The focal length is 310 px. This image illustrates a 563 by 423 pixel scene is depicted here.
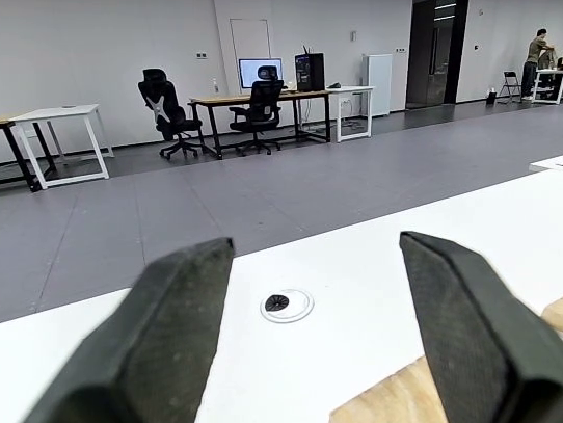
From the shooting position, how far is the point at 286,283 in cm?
41.2

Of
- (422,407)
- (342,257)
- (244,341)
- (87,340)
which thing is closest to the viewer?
(87,340)

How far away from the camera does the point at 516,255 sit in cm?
43.2

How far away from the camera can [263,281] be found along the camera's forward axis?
417 mm

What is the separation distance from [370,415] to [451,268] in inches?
8.09

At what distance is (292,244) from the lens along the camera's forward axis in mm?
495

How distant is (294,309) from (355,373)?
0.350 ft

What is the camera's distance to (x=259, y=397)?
0.874ft

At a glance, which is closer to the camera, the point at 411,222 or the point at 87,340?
the point at 87,340

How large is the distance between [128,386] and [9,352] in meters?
0.40

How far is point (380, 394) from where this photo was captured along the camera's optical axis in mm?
232

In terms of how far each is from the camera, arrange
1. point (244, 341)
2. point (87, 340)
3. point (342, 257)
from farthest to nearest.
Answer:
point (342, 257) > point (244, 341) > point (87, 340)

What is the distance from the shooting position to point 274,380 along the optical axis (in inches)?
11.06

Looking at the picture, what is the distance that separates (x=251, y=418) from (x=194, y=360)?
0.739 feet

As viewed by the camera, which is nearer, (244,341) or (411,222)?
(244,341)

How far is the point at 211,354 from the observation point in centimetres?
7.9

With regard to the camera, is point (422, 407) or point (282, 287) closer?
point (422, 407)

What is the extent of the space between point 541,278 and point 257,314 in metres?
0.36

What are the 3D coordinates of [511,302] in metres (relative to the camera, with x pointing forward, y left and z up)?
(0.057, -0.043, -0.017)

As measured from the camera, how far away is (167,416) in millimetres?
60

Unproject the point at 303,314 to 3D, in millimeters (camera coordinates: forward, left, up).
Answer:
(355, -26, -119)

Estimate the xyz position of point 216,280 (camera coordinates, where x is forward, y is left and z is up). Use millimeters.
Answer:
(86, 18, -19)

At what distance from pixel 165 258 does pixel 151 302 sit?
0.01 metres
